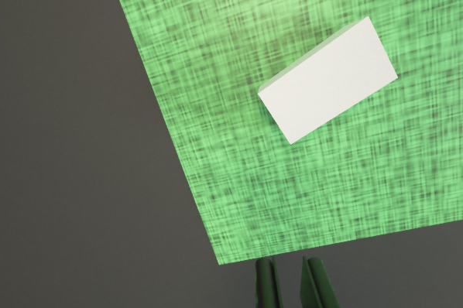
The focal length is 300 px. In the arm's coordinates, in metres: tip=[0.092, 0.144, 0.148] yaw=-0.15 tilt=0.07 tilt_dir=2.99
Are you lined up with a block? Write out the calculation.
Block: at (327, 80)
Spot straight below the gripper: (275, 152)
Gap right in the picture ≈ 0.023 m
Gap up in the picture ≈ 0.051 m
Picture right, in the arm's axes = (cos(yaw), sin(yaw)) = (cos(-0.15), sin(-0.15)) = (0.989, -0.149)
Picture up, in the arm's axes = (-sin(yaw), cos(yaw)) = (0.149, 0.989)
Move = gap right × picture right + gap up × picture up = 0.023 × (0.989, -0.149) + 0.051 × (0.149, 0.989) = (0.030, 0.047) m
Target = tip + move = (0.092, 0.144) + (0.030, 0.047) = (0.122, 0.191) m
Length of the move = √(0.030² + 0.047²) = 0.056 m
Lined up (within 0.02 m)? 0.056 ≥ 0.02, so no
